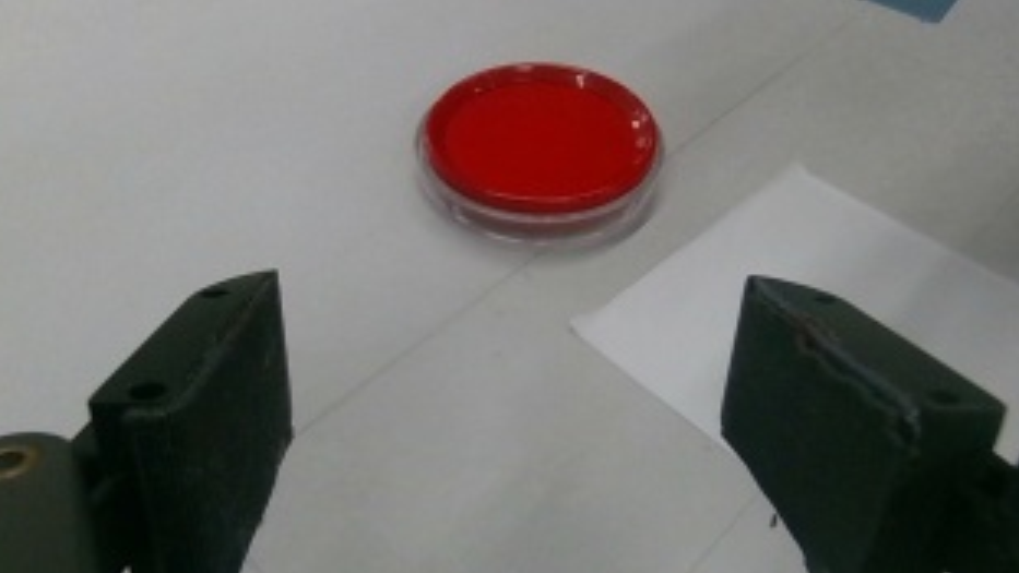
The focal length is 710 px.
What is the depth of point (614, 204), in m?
0.216
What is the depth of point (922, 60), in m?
0.277
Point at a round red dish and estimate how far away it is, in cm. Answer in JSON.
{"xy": [542, 135], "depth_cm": 23.3}
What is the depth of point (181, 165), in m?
0.247
